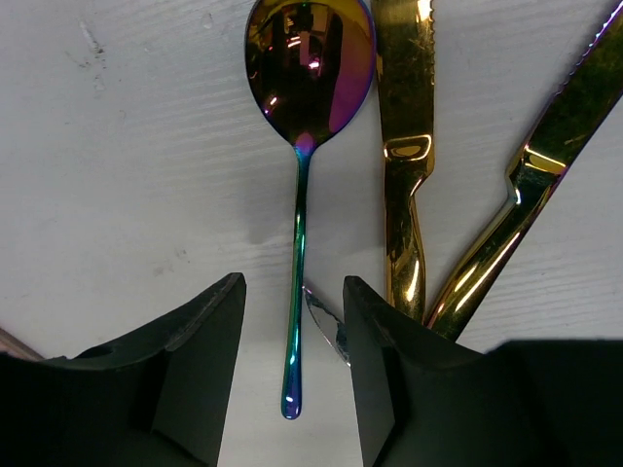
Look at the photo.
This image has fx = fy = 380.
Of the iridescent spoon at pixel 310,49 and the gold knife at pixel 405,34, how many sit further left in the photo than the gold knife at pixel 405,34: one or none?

One.

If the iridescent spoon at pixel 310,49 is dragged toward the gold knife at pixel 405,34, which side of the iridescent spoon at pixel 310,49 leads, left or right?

Right.

